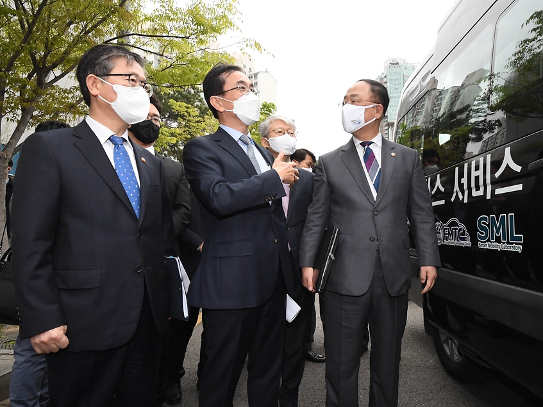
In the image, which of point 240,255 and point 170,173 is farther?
point 170,173

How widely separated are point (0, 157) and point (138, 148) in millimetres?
3574

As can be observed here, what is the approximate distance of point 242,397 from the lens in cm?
326

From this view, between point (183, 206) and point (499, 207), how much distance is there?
2.12m

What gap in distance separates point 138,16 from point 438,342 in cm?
530

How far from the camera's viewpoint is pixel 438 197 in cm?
297

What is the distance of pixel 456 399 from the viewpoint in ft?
10.3

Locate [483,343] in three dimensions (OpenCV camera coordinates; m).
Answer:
(1.08, 0.72, 2.30)

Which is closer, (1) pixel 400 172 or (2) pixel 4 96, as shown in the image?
(1) pixel 400 172

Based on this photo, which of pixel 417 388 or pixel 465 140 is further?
pixel 417 388

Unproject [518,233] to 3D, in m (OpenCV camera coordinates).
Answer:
(1.08, 0.13, 1.96)

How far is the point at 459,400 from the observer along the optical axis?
10.3ft

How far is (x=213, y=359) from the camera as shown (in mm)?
2115

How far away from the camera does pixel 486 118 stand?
2.37 m

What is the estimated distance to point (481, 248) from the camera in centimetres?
233

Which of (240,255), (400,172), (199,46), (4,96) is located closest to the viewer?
(240,255)

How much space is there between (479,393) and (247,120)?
2.58m

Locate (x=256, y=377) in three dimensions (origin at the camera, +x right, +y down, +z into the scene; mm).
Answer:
(-73, 863, 2258)

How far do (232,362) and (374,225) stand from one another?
3.30 feet

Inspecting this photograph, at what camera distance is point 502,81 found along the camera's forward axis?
2.25 metres

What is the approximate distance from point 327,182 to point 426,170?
1.17m

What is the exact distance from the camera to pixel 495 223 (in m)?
2.17

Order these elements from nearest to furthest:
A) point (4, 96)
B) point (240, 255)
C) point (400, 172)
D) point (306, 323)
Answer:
point (240, 255)
point (400, 172)
point (306, 323)
point (4, 96)
